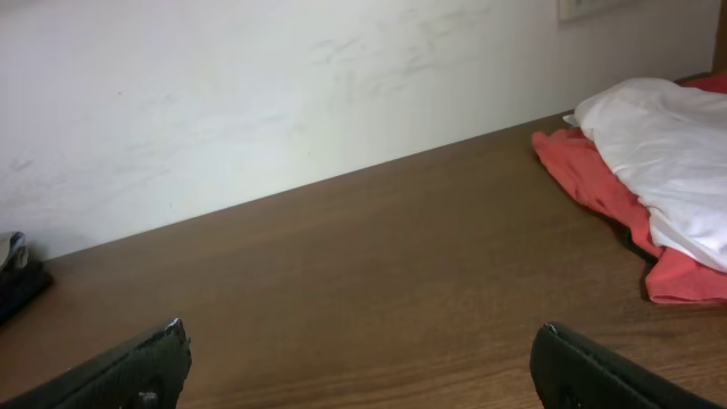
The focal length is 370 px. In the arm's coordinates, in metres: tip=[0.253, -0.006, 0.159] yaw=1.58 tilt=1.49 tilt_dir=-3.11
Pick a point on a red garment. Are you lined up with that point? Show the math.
Red garment: at (683, 282)
Spot straight below the gripper: below the image
Offset right in the image ≈ 0.198 m
Offset up in the image ≈ 0.142 m
Image right, in the arm's axes = (cos(yaw), sin(yaw)) = (cos(1.58), sin(1.58)) = (-0.009, 1.000)
Image up, in the arm's axes = (-sin(yaw), cos(yaw)) = (-1.000, -0.009)
Move = offset right × image right + offset up × image up = 0.198 × (-0.009, 1.000) + 0.142 × (-1.000, -0.009) = (-0.144, 0.197) m
Goal = tip + move = (0.253, -0.006) + (-0.144, 0.197) = (0.109, 0.191) m
Length of the move = √((-0.144)² + 0.197²) = 0.244 m
Lined up (within 0.02 m)? 0.244 ≥ 0.02, so no
